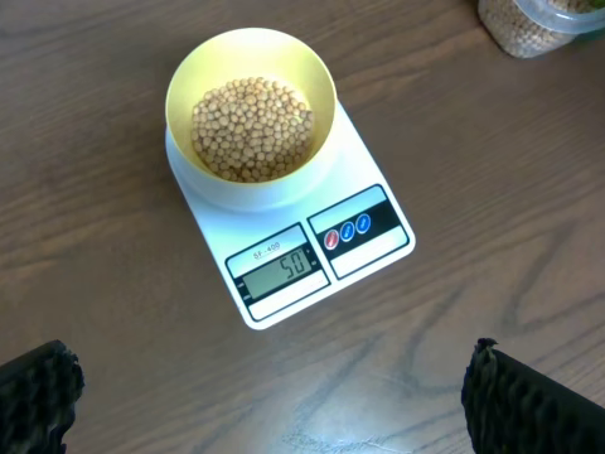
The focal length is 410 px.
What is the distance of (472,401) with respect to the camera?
3.80 inches

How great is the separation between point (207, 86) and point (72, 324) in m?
0.22

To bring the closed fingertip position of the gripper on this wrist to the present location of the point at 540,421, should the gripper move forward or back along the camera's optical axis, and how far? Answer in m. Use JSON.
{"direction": "back", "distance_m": 0.022}

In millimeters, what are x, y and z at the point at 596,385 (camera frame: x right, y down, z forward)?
(229, 124, 333)

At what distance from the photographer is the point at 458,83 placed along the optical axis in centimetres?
38.8

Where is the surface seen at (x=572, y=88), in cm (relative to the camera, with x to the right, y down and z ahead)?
(24.9, -12.8, 39.3)

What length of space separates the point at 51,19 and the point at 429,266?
42.5 cm

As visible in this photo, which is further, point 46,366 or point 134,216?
point 134,216

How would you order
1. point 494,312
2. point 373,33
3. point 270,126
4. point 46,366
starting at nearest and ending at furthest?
1. point 46,366
2. point 270,126
3. point 494,312
4. point 373,33

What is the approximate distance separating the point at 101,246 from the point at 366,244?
220mm

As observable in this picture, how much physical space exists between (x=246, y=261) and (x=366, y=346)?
0.12 meters

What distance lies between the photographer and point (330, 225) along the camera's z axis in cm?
33.0

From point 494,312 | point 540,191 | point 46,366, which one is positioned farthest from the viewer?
point 540,191

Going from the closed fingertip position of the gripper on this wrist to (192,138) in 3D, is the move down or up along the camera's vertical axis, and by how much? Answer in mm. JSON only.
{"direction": "up", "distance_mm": 101}

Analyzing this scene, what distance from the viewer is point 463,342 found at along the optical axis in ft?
1.10

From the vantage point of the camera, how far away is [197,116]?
0.31 m

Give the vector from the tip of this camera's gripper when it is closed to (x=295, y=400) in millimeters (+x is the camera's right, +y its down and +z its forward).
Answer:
(2, 100, 222)

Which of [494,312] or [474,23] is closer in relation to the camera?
[494,312]

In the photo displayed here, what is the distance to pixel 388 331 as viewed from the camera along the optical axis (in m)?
0.33

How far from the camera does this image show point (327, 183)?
1.097 ft

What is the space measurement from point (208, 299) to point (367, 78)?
0.24m

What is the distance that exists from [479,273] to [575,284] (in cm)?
7.9

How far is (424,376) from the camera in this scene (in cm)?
32.7

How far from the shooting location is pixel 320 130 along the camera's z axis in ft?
1.01

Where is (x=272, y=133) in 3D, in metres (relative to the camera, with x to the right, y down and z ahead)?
(-0.024, -0.073, 0.317)

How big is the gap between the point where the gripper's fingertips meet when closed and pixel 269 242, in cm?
22.9
